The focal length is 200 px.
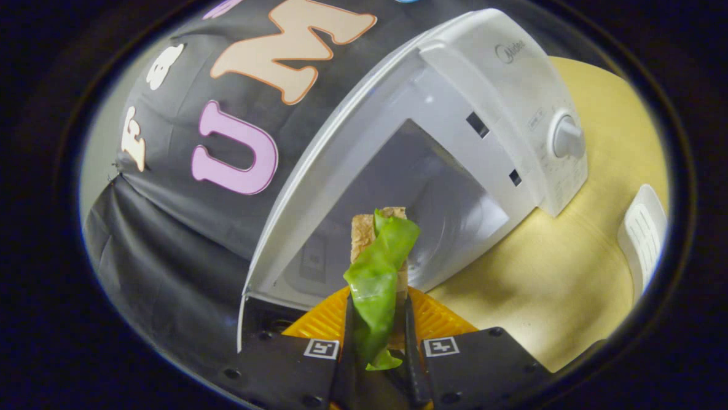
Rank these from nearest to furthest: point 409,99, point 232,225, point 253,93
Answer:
point 409,99
point 253,93
point 232,225

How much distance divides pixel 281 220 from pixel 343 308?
8.7cm

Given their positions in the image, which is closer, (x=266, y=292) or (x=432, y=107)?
(x=432, y=107)

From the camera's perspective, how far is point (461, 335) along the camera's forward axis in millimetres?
58

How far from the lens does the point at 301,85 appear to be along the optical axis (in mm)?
389

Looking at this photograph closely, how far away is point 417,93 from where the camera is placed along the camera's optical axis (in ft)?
0.328

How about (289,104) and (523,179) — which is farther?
(289,104)

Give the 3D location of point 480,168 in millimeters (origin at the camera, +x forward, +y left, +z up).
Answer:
(145, -100, 36)

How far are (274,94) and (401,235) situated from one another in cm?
50.2

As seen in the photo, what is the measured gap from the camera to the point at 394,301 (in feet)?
0.323

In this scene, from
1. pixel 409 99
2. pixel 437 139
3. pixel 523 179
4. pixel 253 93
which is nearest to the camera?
pixel 409 99

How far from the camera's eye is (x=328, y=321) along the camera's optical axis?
8.6cm

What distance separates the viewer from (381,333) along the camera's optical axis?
0.086m

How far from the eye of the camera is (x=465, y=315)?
0.214m

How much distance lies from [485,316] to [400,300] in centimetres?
19.2

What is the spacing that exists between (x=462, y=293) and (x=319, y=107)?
0.544 m

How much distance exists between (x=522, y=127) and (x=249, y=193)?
0.657m

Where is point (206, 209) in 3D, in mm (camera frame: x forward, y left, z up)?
(537, 569, -19)

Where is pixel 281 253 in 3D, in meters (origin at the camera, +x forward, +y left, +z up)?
(0.168, 0.078, -0.051)

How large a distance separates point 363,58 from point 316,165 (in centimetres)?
46.2

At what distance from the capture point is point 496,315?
17.8 cm

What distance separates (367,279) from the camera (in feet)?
0.345

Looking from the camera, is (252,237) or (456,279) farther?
(252,237)
